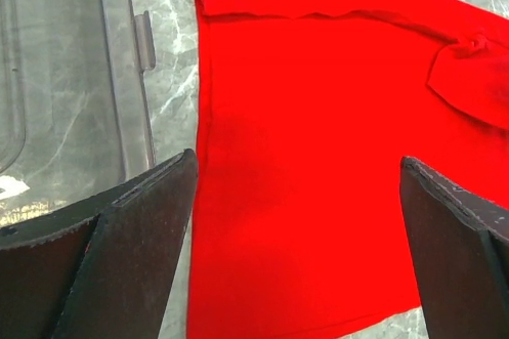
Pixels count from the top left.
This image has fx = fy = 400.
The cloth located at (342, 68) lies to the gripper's right.
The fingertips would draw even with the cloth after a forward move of 0.228 m.
